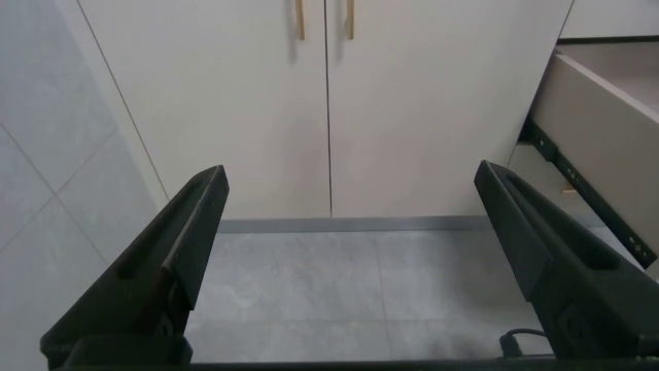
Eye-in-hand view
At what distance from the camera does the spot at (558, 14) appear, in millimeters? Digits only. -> 547
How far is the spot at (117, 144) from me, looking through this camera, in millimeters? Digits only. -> 667
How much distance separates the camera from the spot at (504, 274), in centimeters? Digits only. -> 86.4
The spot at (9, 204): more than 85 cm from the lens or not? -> no
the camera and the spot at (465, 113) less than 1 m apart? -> yes
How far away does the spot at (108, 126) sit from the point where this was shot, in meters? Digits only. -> 0.639
